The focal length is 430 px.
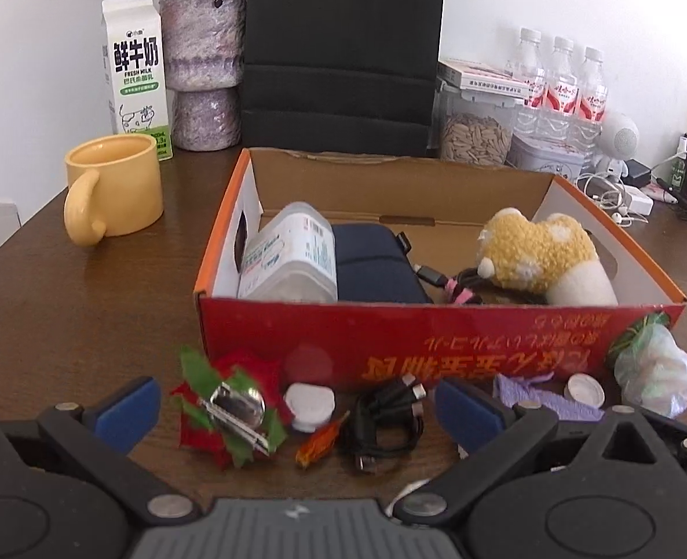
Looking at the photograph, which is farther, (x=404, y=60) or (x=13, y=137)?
(x=13, y=137)

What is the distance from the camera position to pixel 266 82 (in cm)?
52.4

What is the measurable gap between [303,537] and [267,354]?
0.172 meters

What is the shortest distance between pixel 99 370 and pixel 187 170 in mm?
341

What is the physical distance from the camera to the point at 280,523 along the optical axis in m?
0.055

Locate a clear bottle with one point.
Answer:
[292, 257]

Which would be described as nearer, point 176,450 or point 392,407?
point 176,450

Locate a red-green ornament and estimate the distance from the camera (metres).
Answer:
(229,417), 0.194 metres

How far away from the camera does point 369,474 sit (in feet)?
0.677

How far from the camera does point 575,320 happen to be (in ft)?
0.748

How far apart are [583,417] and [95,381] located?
0.304 metres

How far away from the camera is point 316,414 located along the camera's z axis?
0.221 metres

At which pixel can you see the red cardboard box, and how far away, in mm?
[440, 344], 227 mm

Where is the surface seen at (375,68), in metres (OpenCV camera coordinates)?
(0.046, -0.271, 0.510)

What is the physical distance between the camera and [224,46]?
49.2 centimetres

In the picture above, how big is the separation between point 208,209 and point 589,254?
14.20 inches

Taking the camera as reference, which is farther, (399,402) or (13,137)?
(13,137)

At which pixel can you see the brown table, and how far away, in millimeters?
(29, 315), 270 millimeters

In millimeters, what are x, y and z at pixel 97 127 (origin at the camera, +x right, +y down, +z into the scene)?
(-434, -273, 649)

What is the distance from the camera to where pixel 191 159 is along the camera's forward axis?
1.803 feet

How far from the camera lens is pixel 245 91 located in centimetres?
53.0
